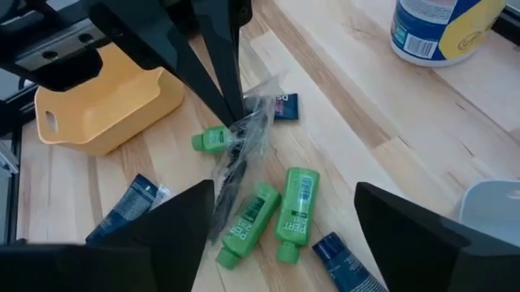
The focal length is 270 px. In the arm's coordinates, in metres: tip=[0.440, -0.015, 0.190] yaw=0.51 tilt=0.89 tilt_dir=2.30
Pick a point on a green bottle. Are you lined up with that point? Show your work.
Green bottle: pixel (295, 221)
Where the gripper would land if lowered straight down: (319, 252)
Gap right in the picture ≈ -0.022 m
Gap up in the picture ≈ 0.031 m
Picture right, in the arm's axes = (cos(yaw), sin(yaw)) = (cos(0.51), sin(0.51)) = (0.873, 0.488)
Picture up, in the arm's axes = (-sin(yaw), cos(yaw)) = (-0.488, 0.873)
Move = gap right × picture right + gap up × picture up = -0.022 × (0.873, 0.488) + 0.031 × (-0.488, 0.873) = (-0.034, 0.016) m
Goal = tip + move = (0.440, -0.015) + (-0.034, 0.016) = (0.406, 0.001) m
Distance to move = √((-0.034)² + 0.016²) = 0.038 m
Lined up (within 0.02 m)? 0.038 ≥ 0.02, so no
